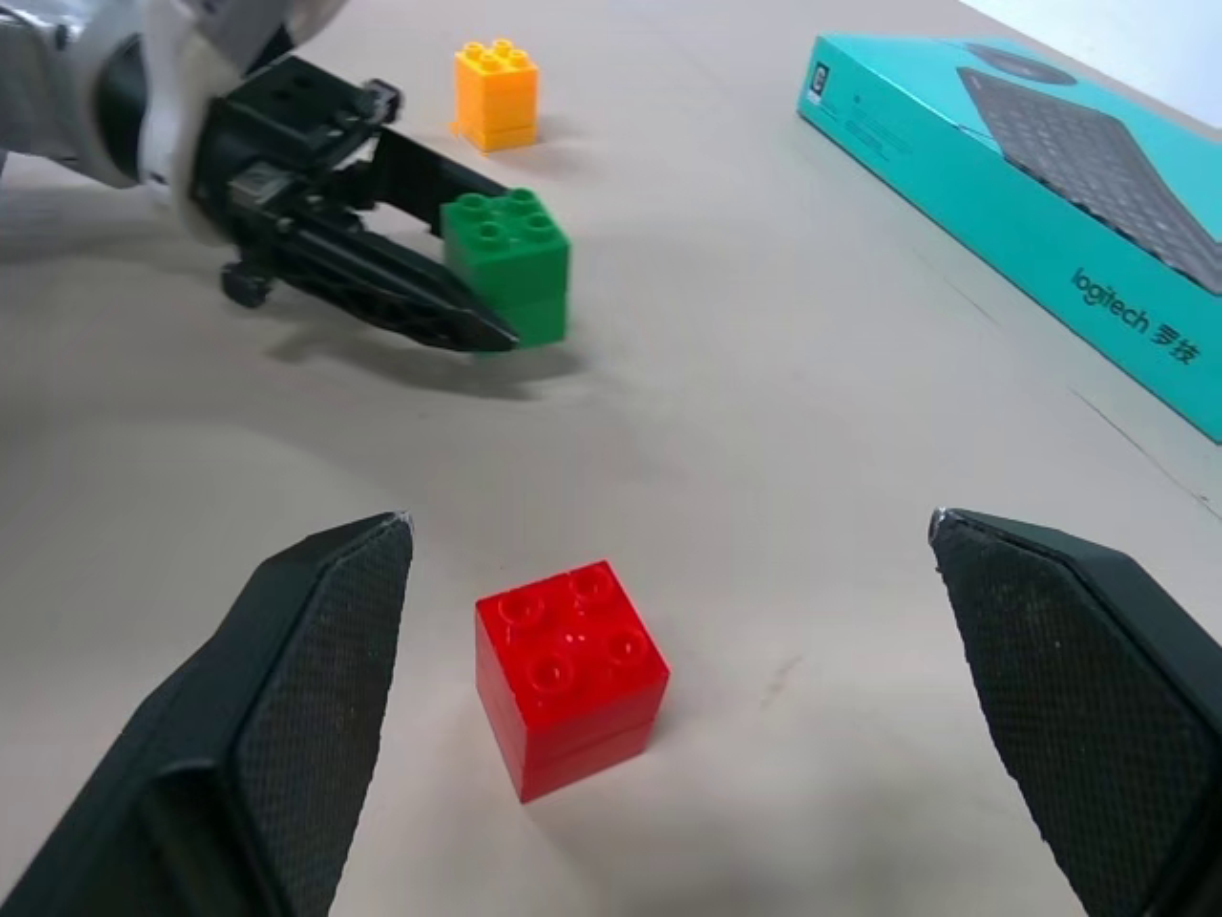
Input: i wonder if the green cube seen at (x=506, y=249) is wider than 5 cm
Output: Nope.
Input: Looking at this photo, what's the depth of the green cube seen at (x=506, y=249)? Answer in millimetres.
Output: I'd say 214 mm.
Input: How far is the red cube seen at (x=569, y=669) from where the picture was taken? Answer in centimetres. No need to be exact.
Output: Looks like 14 cm.
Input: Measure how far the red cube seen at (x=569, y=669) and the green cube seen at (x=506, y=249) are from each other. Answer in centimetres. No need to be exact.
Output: Somewhere around 13 cm.
